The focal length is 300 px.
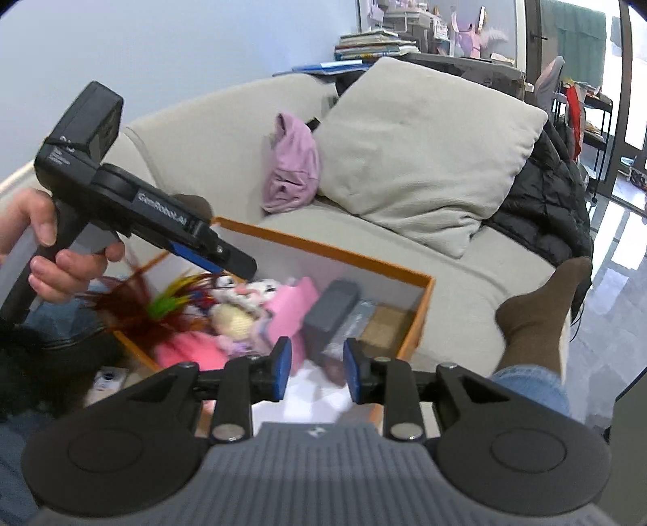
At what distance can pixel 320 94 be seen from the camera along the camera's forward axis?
29.26 inches

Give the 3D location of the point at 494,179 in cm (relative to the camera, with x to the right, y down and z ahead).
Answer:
(29.5, -16.9, 44.0)

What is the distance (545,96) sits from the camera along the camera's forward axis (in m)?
0.931

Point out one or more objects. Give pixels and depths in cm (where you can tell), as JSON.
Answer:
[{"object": "orange box", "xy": [421, 316]}, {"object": "pink case", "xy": [291, 302], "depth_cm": 33.7}, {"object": "feather toy", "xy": [162, 304], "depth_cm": 29.7}, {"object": "grey box", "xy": [332, 310], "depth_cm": 30.9}]

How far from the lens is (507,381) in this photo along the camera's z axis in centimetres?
25.1

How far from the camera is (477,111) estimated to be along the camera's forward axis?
0.464 metres

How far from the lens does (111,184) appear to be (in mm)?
122

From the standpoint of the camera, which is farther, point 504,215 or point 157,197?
point 504,215

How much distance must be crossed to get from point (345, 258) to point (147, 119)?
1.686 feet

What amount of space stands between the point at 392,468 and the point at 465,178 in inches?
19.87

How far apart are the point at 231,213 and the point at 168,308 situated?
348 millimetres

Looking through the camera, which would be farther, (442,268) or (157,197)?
(442,268)

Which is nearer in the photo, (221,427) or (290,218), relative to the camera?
(221,427)

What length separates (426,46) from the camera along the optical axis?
1116 millimetres

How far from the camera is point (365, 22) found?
1.009 m

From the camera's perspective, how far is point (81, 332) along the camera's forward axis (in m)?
0.294

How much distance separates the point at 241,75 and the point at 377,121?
0.518 m

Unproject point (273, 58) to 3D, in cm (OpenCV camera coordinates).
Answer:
(-16.5, -73.3, 81.0)
